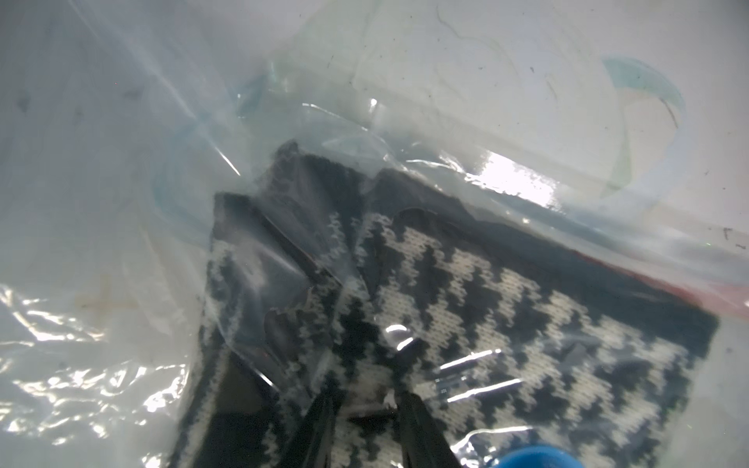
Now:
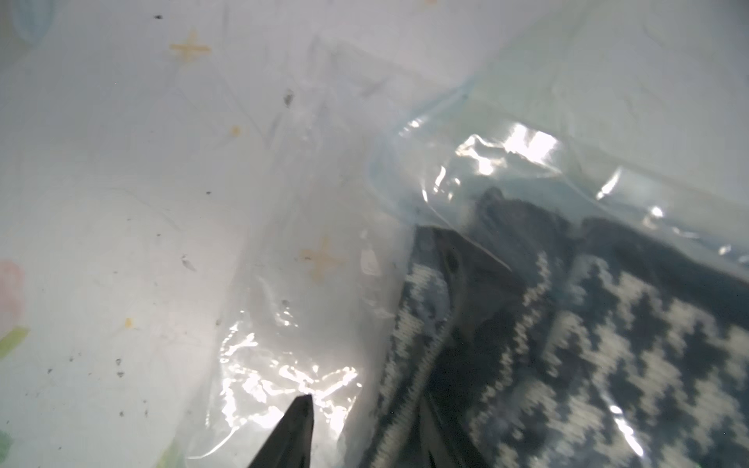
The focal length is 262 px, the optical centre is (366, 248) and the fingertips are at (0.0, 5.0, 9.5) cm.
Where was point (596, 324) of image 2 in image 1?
[379, 285]
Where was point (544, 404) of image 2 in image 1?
[334, 370]
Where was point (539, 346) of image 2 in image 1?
[332, 314]
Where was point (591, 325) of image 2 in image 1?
[373, 287]
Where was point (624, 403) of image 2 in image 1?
[410, 358]
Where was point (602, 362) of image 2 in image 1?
[386, 323]
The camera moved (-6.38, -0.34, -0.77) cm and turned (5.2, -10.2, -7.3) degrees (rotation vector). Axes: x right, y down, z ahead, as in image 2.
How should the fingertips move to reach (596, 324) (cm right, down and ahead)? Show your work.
Match in image 1: (379, 285)
Lens distortion: small
Corrected for the turn = (379, 285) rotated by (-5.2, 10.2, 7.3) degrees = (421, 315)
Disparity in x = 421 − 596 = -175 px
Pixels from centre = 421 − 366 = 55 px
Depth = (focal length × move right − pixels from centre × move ahead) ÷ disparity = (262 × (-6.38) − 55 × (-0.77)) ÷ (-175) = (-1671.56 − (-42.35)) ÷ (-175) = -1629.21 ÷ (-175) = 9.3 cm
Right of the camera ≈ 8.2 cm
Down from the camera ≈ 2.5 cm
Offset = (right, down, depth) − fingertips = (8.2, 2.5, 9.3) − (0.0, 5.0, 9.5) = (8.2, -2.5, -0.2) cm
If I closed now, would that point be between the fingertips? no
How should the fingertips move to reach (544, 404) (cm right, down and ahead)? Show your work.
Match in image 1: (334, 370)
Lens distortion: small
Corrected for the turn = (334, 370) rotated by (-5.2, 10.2, 7.3) degrees = (363, 396)
Disparity in x = 363 − 544 = -181 px
Pixels from centre = 363 − 366 = -3 px
Depth = (focal length × move right − pixels from centre × move ahead) ÷ disparity = (262 × (-6.38) − (-3) × (-0.77)) ÷ (-181) = (-1671.56 − 2.31) ÷ (-181) = -1673.87 ÷ (-181) = 9.2 cm
Right of the camera ≈ 6.3 cm
Down from the camera ≈ 5.1 cm
Offset = (right, down, depth) − fingertips = (6.3, 5.1, 9.2) − (0.0, 5.0, 9.5) = (6.3, 0.1, -0.3) cm
If I closed now, would that point be between the fingertips? no
